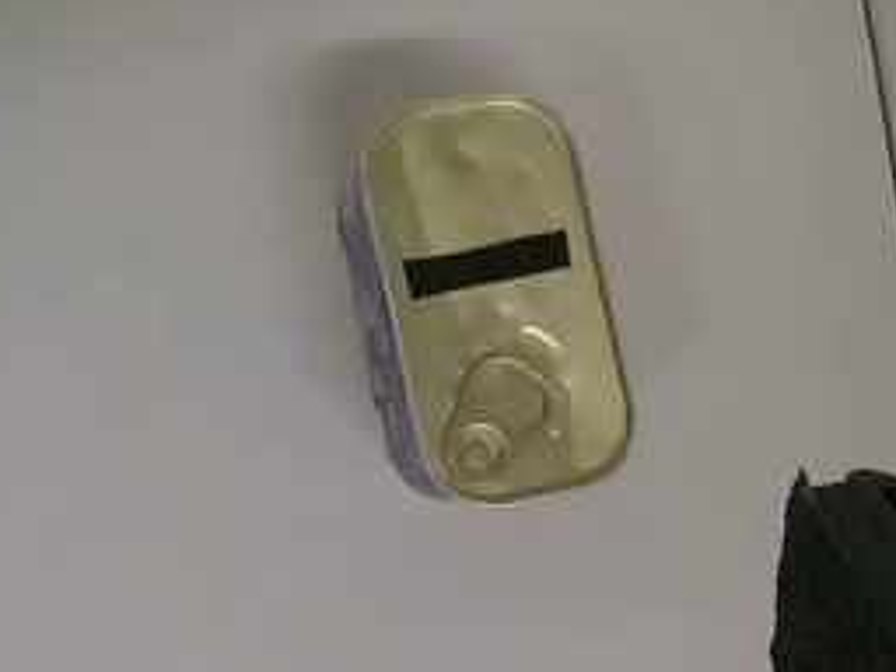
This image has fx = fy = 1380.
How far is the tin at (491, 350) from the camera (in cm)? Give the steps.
True size: about 9.9 cm
Edges: (442, 102), (521, 497)
Size in pixels = sqrt((521 - 442)^2 + (497 - 102)^2) = 403 px
Distance from the camera = focal length * true size / size in pixels = 1380 * 9.9 / 403 = 33.9 cm
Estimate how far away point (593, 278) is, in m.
0.347
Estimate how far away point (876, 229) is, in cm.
42.0
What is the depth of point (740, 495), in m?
0.403
